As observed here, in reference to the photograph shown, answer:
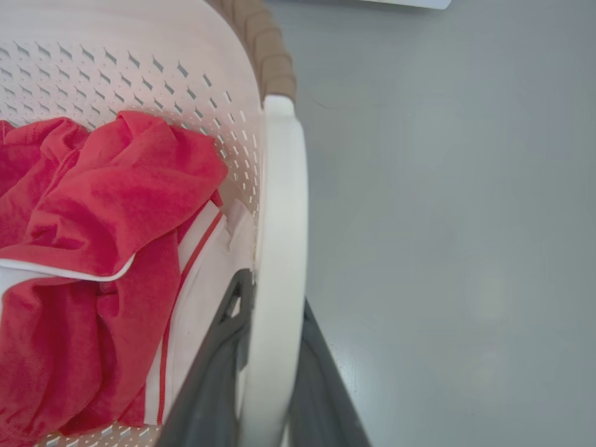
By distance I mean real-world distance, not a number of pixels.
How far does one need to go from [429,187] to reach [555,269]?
0.335 ft

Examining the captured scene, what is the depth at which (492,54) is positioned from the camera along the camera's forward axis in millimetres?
246

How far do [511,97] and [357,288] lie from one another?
18.4 centimetres

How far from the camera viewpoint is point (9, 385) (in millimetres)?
118

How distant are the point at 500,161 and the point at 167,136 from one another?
22.9 cm

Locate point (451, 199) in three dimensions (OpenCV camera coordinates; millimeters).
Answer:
(109, -17, 233)

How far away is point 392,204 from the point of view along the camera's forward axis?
23.1cm

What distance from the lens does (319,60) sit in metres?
0.242

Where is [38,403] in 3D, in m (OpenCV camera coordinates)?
(-0.122, 0.086, 0.126)

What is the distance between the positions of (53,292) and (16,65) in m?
0.113

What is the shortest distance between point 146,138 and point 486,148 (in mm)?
232

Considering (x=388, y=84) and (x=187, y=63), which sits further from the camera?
(x=388, y=84)

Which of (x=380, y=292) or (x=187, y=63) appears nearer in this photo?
(x=187, y=63)

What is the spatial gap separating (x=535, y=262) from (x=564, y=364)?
0.071 metres

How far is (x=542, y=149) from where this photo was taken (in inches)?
9.43

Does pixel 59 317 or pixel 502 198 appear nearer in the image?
pixel 59 317

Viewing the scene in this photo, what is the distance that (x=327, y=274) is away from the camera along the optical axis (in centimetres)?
22.3

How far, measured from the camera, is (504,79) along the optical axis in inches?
9.64

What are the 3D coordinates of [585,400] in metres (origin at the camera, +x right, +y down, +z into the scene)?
(0.196, 0.120, 0.220)

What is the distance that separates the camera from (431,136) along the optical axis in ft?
0.781

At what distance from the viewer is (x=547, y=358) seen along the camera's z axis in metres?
0.223
